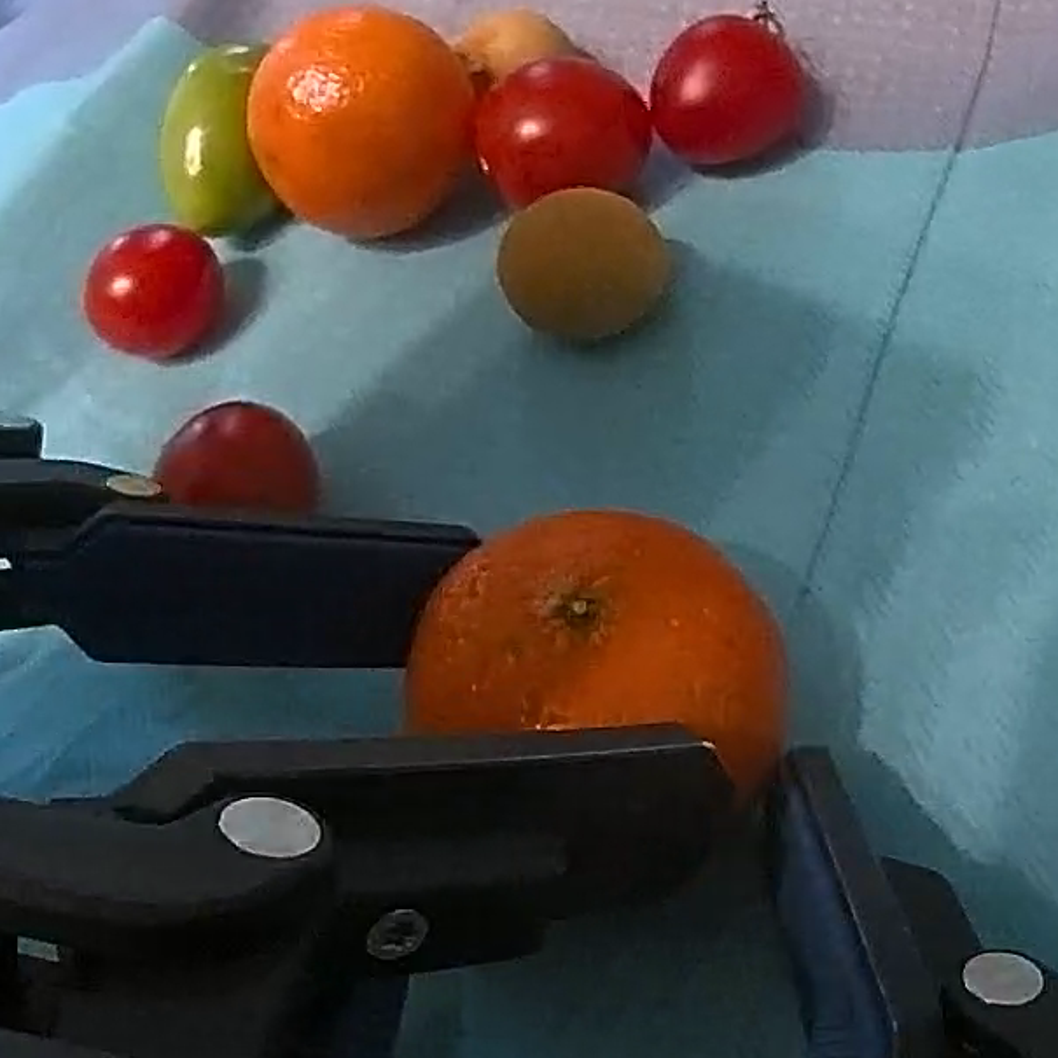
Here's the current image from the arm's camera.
The width across the tan round fruit at [581, 259] works out to 0.026 m.
In terms of distance to the camera, between the tan round fruit at [581, 259] and the green fruit at [212, 172] the larger belongs to the green fruit.
The estimated distance from the tan round fruit at [581, 259] to the green fruit at [212, 172] is 0.090 m.
